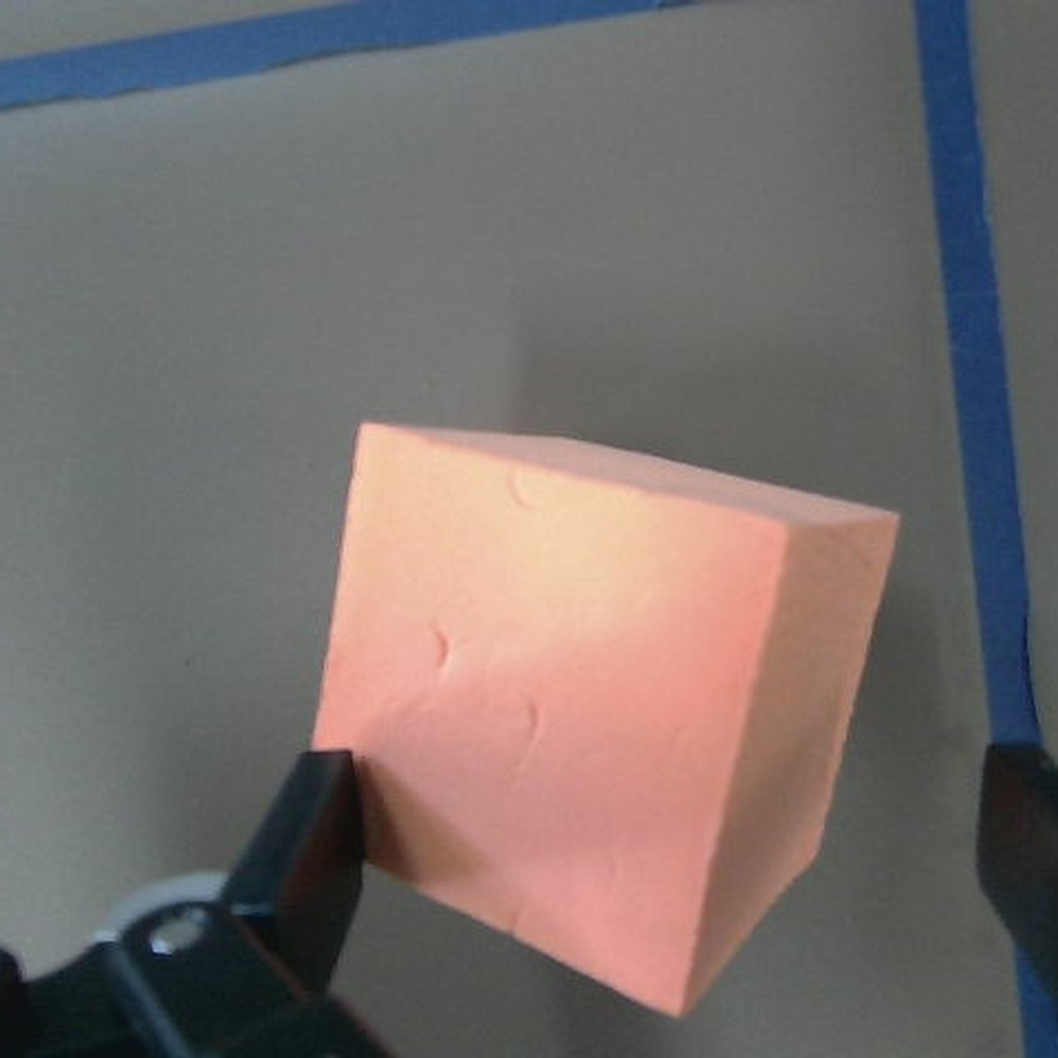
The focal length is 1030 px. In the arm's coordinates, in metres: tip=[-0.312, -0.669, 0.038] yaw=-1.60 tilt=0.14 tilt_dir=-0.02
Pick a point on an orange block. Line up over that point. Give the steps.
Orange block: pixel (600, 737)
Where the gripper would land: (670, 776)
Offset right in the picture: about -0.009 m
Offset up in the picture: about 0.015 m
Picture right, in the arm's axes = (cos(yaw), sin(yaw)) = (cos(-1.60), sin(-1.60)) = (-0.029, -1.000)
Picture up, in the arm's axes = (-sin(yaw), cos(yaw)) = (1.000, -0.029)
Move = offset right * picture right + offset up * picture up = -0.009 * (-0.029, -1.000) + 0.015 * (1.000, -0.029) = (0.015, 0.009) m
Goal = tip + move = (-0.312, -0.669) + (0.015, 0.009) = (-0.297, -0.660) m
Length of the move = sqrt(0.015^2 + 0.009^2) = 0.017 m
Lined up to begin with (within 0.02 m)? 0.017 < 0.02, so yes
